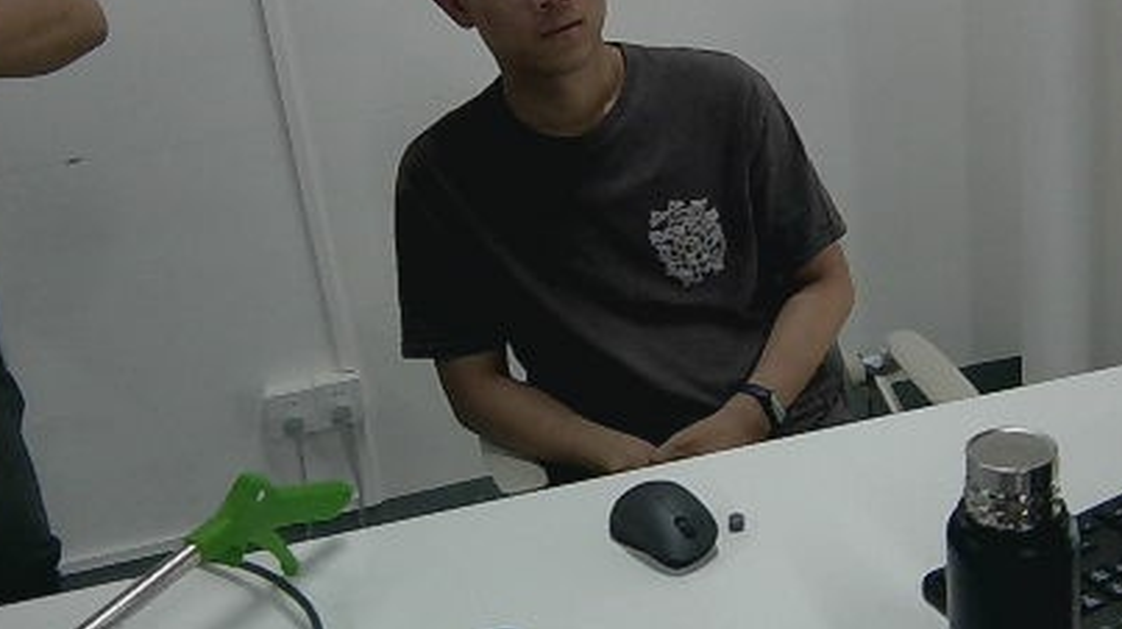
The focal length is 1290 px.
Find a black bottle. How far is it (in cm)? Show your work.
Location: (1012, 541)
Edge pixels: (950, 624), (1076, 624)
Size in the image = 1076 − 950 = 126 px
Physical size ≈ 6.6 cm
Depth = focal length × physical size ÷ size in the image = 1290 × 6.6 ÷ 126 = 67.6 cm
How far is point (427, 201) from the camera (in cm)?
144.5
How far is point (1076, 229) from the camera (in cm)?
220.2
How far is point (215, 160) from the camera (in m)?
2.200
